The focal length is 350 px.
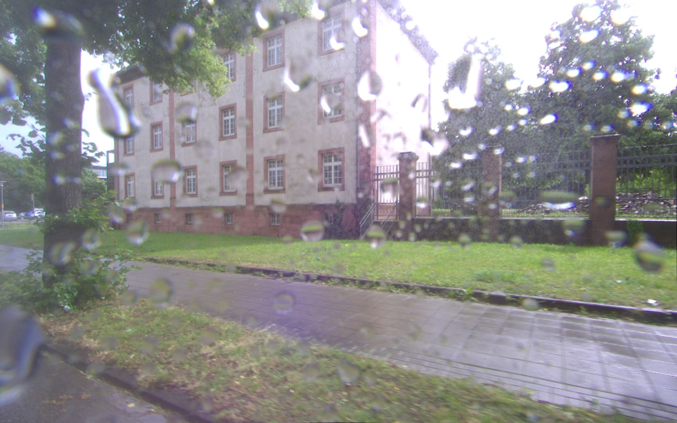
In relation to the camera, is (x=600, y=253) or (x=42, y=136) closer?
(x=42, y=136)

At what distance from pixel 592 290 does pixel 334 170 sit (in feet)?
44.0

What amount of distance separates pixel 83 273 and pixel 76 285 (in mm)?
226

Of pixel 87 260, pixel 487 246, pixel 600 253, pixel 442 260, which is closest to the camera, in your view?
pixel 87 260

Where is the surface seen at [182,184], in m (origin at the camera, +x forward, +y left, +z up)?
(23.80, 10.75, 2.23)

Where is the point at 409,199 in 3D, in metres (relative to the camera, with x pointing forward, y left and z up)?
(15.21, -3.09, 0.76)

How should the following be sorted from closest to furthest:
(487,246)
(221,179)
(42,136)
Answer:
1. (42,136)
2. (487,246)
3. (221,179)

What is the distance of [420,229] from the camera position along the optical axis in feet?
49.1

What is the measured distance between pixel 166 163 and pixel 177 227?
4556 mm

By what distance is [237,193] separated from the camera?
2096cm

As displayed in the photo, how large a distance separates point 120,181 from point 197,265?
2409 centimetres

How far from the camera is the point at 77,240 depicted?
5.48m

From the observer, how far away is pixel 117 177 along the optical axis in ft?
92.7

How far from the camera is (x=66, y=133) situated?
17.1 ft

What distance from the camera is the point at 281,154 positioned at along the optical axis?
1912 cm

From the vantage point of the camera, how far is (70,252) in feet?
17.6

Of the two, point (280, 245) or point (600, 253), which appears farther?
point (280, 245)

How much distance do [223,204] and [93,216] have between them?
53.7 ft

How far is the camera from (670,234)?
35.3ft

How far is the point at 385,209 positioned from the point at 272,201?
6.40 meters

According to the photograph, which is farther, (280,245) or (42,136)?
(280,245)

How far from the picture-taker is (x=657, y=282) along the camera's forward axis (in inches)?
224

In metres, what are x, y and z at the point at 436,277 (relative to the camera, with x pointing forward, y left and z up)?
(6.31, -1.78, -1.05)
